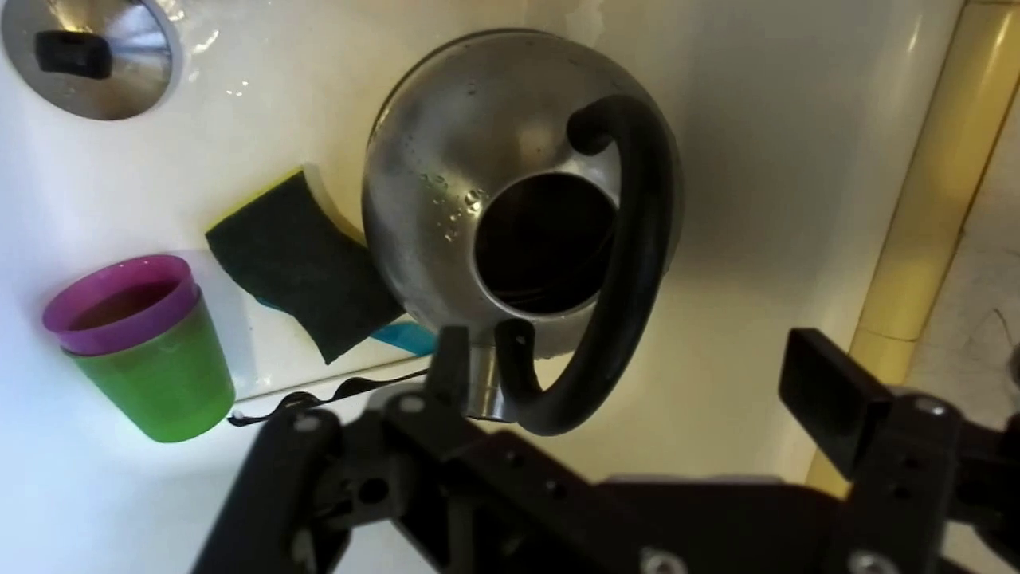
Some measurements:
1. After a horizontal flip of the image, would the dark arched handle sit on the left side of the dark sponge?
Yes
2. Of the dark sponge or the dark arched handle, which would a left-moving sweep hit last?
The dark sponge
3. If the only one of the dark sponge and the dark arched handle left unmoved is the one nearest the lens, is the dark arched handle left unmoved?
Yes
